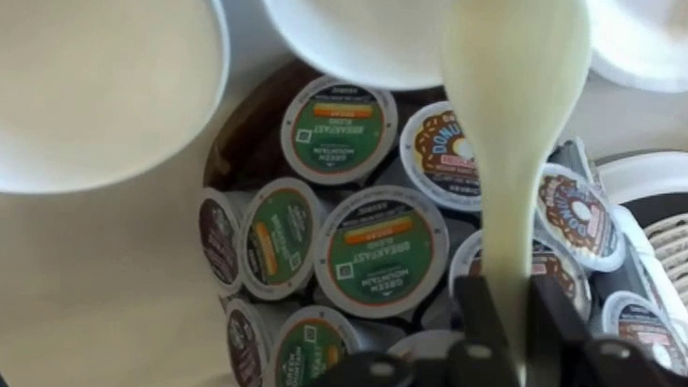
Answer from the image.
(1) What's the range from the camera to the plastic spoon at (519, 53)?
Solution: 169 mm.
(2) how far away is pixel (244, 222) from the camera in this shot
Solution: 291 mm.
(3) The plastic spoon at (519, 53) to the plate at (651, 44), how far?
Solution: 221 mm.
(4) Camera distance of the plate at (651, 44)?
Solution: 353 mm.
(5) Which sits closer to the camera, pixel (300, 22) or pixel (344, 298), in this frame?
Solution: Pixel (300, 22).
